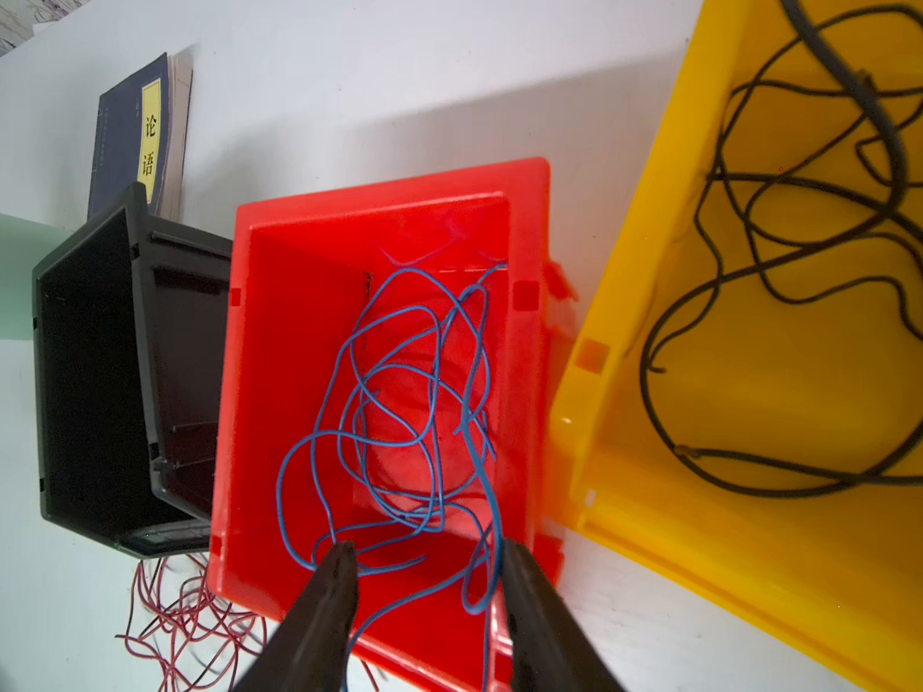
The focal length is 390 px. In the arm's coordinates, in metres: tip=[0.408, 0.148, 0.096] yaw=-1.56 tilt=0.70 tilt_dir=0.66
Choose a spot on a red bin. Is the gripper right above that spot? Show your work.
Red bin: pixel (277, 335)
Where the gripper would land: (512, 479)
Offset right in the image ~ -0.086 m
Offset up in the image ~ 0.059 m
Image right, in the arm's axes = (cos(yaw), sin(yaw)) = (cos(-1.56), sin(-1.56)) = (0.011, -1.000)
Image up, in the arm's axes = (-sin(yaw), cos(yaw)) = (1.000, 0.011)
Move = offset right * image right + offset up * image up = -0.086 * (0.011, -1.000) + 0.059 * (1.000, 0.011) = (0.058, 0.087) m
Target = tip + move = (0.408, 0.148) + (0.058, 0.087) = (0.466, 0.235) m
Distance to move = sqrt(0.058**2 + 0.087**2) = 0.105 m
Lined up (within 0.02 m)? 0.105 >= 0.02, so no
